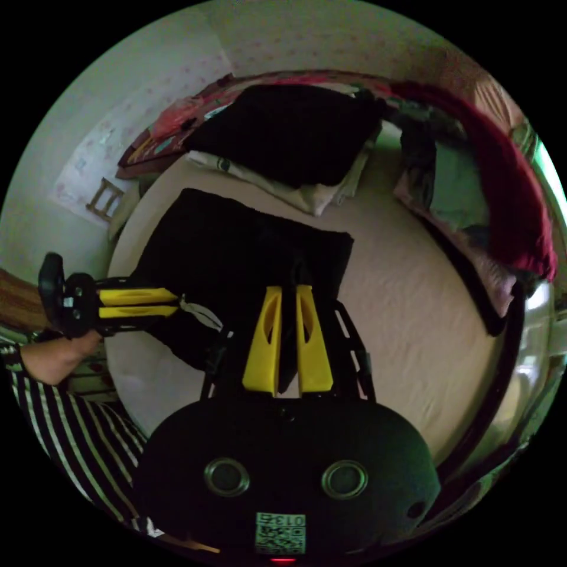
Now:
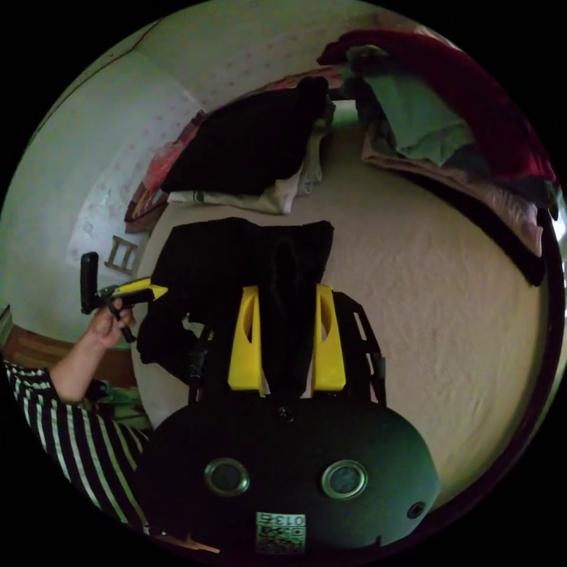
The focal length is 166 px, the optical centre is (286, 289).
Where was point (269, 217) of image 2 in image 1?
[297, 213]
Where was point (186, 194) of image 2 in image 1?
[210, 157]
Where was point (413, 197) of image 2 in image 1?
[421, 239]
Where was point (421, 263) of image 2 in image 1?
[412, 293]
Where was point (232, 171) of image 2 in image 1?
[273, 155]
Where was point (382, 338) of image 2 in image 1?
[371, 342]
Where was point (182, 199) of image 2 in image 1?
[202, 161]
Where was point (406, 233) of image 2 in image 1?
[407, 267]
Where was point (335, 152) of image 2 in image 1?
[369, 172]
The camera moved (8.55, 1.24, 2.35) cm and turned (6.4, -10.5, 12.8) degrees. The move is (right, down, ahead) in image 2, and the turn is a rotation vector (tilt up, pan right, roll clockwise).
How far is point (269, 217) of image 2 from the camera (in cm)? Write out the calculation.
Match in image 1: (297, 213)
Lens distortion: small
With the camera's turn undone = (297, 213) rotated by (-6.4, 10.5, -12.8) degrees = (312, 229)
Parallax in x = 312 - 269 = 43 px
Pixels from centre = 312 - 286 = 26 px
Depth = (focal length · move right - pixels from centre · move ahead) / parallax = (166 · 8.55 - 26 · 2.35) / 43 = (1419.3 - 61.1) / 43 = 1358.2 / 43 = 31.6 cm
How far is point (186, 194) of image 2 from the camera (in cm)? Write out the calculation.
Match in image 1: (210, 157)
Lens distortion: too large to triangulate
Estimated depth ≈ 39.2 cm
